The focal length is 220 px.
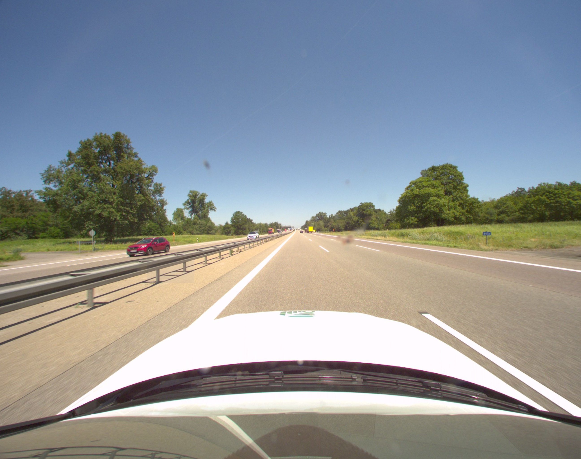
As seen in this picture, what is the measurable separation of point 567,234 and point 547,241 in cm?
701

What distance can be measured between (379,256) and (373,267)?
3.70m

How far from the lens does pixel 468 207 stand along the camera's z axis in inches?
2061

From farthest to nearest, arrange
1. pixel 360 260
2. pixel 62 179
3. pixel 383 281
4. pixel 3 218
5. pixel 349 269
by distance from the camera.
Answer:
pixel 3 218
pixel 62 179
pixel 360 260
pixel 349 269
pixel 383 281

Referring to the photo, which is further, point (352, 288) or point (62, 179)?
point (62, 179)

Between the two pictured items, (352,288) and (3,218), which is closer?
(352,288)

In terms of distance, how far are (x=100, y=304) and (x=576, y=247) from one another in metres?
24.1

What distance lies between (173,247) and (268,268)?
672 inches

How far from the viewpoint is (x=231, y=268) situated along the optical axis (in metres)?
9.06

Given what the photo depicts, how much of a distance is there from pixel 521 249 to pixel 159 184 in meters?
57.8

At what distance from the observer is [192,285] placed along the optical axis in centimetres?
623

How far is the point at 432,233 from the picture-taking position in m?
25.7

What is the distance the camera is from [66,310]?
4.50 metres

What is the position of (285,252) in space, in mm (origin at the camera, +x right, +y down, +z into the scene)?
(-599, 1684, 15117)

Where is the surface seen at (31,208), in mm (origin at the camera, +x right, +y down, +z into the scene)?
(-95544, -7118, 78892)

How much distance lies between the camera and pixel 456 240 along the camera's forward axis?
2097 cm

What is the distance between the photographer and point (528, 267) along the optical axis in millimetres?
8352

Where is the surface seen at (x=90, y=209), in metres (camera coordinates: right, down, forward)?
(-39.50, -3.63, 42.12)

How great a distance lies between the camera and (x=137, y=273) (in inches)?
219

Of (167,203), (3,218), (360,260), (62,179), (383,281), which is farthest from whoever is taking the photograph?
(3,218)

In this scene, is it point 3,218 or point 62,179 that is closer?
point 62,179

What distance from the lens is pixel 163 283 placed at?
259 inches

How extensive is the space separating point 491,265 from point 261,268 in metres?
9.40
